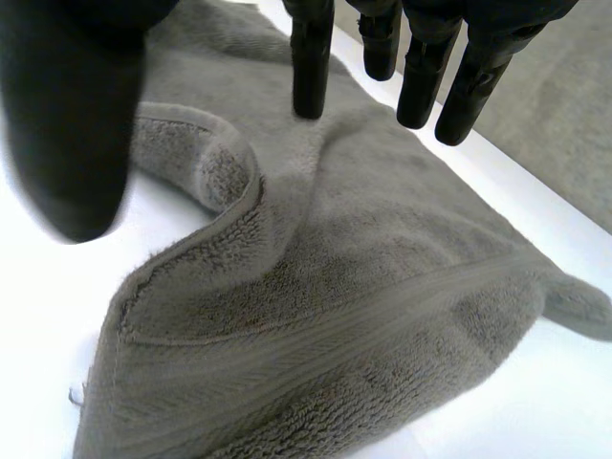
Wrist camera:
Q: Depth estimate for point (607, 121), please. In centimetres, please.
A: 53.3 centimetres
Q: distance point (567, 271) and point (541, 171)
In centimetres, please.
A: 24.6 centimetres
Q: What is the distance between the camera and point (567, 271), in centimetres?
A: 42.1 centimetres
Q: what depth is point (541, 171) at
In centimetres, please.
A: 60.4 centimetres
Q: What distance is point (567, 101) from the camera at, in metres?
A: 0.566 metres
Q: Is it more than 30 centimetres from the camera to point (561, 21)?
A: yes
